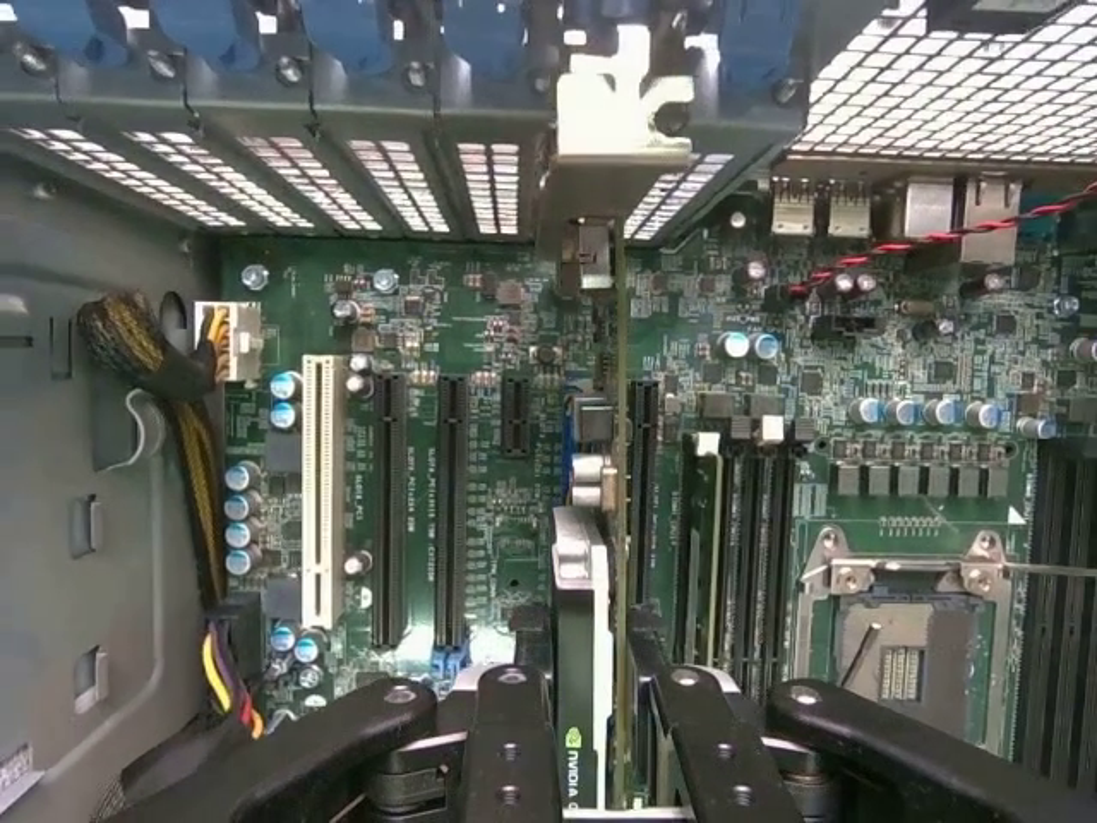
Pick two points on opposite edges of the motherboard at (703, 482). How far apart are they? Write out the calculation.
Real size ≈ 27.2 cm
Edge pixels: (228, 467), (1035, 494)
Size in the image = √((1035 - 228)² + (494 - 467)²) = 807 px
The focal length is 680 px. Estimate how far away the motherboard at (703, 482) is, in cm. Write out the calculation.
Distance = focal length × real size / size in the image = 680 × 27.2 / 807 = 22.9 cm
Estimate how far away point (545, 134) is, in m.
0.119
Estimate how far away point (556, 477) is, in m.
0.224
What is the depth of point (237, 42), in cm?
10.0
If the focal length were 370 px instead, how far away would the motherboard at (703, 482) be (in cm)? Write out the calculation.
Distance = focal length × real size / size in the image = 370 × 27.2 / 807 = 12.5 cm
